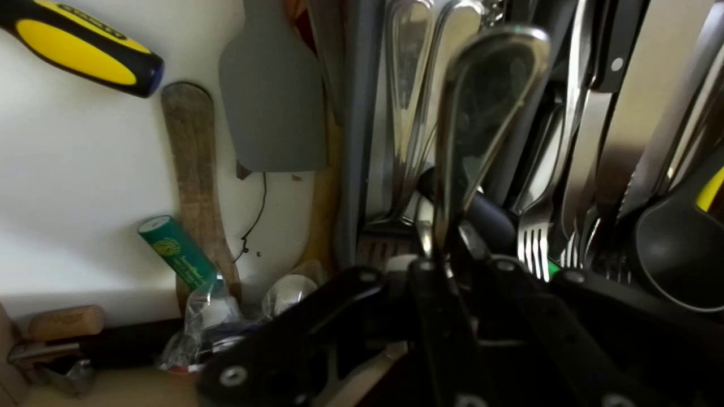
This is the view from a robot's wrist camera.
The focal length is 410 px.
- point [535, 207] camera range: 11.1 in
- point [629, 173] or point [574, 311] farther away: Point [629, 173]
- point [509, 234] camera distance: 11.3 in
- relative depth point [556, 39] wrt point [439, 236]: 2.8 in
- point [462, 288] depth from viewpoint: 5.7 in
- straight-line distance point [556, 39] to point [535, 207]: 4.2 in
